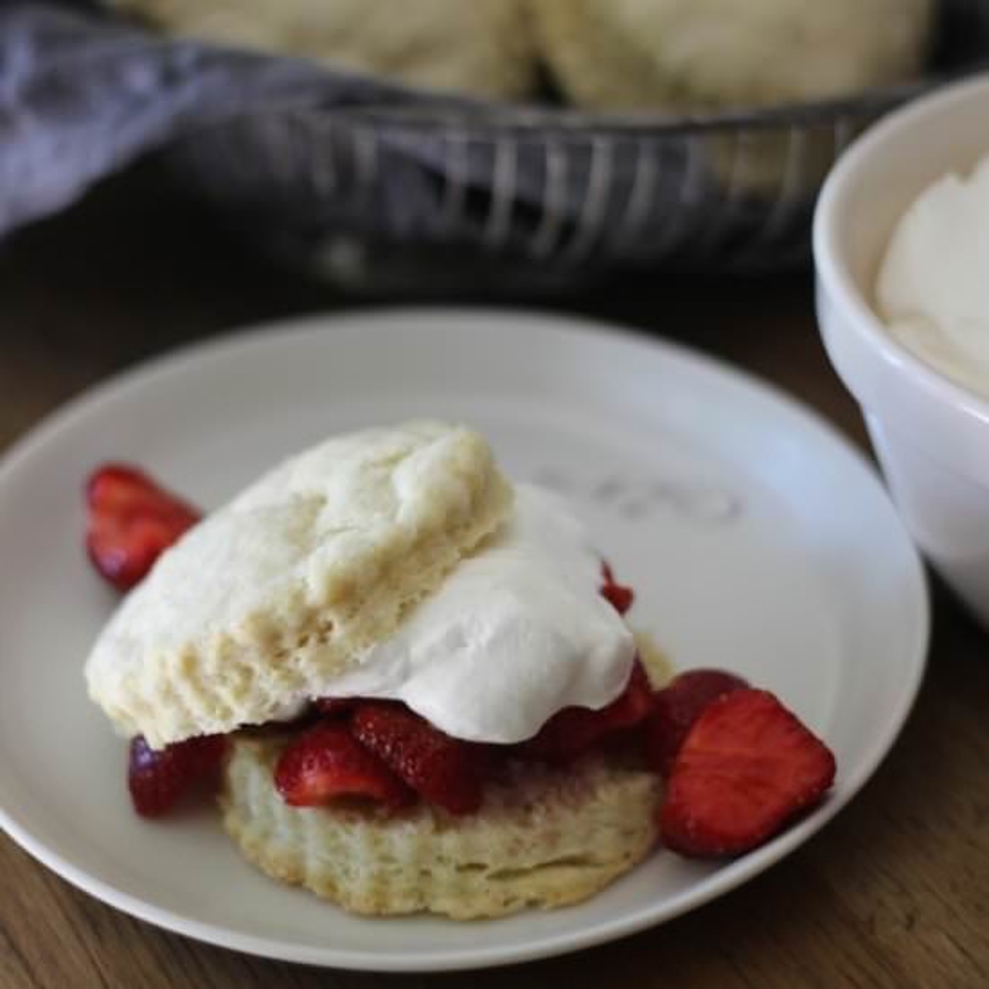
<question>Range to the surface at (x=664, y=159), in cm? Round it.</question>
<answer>It's 51 cm away.</answer>
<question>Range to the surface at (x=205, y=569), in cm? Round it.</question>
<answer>It's 40 cm away.</answer>
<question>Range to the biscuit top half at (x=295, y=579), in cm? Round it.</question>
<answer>It's 39 cm away.</answer>
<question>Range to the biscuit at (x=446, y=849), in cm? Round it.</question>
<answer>It's 39 cm away.</answer>
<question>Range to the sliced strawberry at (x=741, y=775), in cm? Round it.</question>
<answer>It's 39 cm away.</answer>
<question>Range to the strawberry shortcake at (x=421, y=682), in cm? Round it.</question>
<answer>It's 38 cm away.</answer>
